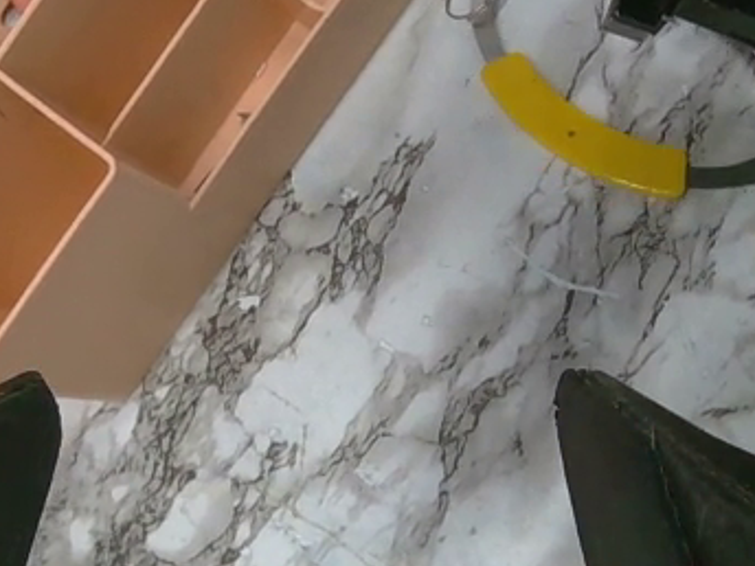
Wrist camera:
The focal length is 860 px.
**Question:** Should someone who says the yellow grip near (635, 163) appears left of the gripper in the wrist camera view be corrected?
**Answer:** yes

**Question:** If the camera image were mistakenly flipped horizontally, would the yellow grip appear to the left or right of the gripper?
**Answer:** left

